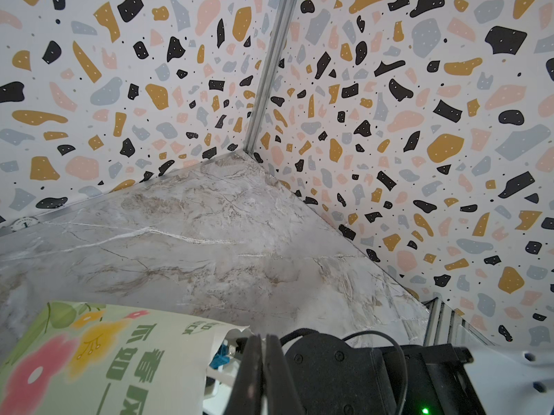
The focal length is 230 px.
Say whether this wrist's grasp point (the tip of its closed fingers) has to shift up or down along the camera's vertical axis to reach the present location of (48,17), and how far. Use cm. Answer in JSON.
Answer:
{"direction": "up", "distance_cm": 29.4}

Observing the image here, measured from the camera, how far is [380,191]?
650 mm

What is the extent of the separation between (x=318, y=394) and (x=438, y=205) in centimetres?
58.6

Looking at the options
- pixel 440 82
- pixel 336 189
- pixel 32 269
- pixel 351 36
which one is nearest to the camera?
pixel 32 269

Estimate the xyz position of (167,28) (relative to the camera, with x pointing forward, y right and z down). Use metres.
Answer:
(0.431, -0.203, -0.309)

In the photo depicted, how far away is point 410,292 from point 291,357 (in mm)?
677

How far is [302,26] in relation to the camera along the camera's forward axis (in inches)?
24.11

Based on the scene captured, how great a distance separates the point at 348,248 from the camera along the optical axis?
66.0 cm

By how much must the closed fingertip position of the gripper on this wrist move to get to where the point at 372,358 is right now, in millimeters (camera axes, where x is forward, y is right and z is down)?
(61, 67, 40)

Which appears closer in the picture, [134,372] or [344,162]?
[134,372]

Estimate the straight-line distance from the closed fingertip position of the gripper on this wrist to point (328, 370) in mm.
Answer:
88

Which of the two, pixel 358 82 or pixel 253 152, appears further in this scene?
pixel 253 152

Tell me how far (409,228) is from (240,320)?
498 mm

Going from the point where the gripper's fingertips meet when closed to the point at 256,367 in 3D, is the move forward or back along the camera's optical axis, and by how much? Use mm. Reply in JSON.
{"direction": "back", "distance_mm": 18}

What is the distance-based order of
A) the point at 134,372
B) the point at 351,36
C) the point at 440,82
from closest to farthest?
the point at 134,372 → the point at 440,82 → the point at 351,36

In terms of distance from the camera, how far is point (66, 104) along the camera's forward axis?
37.4cm

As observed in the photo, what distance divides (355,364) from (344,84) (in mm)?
611

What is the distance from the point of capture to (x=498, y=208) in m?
0.529

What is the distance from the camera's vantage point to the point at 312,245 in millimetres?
617

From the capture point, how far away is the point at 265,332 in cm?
42.5

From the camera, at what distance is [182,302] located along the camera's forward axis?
408 millimetres

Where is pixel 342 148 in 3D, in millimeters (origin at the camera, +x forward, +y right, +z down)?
(667, 182, -152)

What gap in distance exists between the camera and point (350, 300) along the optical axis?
54.4cm

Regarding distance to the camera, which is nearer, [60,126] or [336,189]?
[60,126]

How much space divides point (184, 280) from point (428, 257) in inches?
24.52

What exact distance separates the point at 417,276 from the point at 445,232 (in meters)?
0.150

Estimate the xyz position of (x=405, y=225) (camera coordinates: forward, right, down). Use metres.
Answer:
(0.644, 0.347, 0.047)
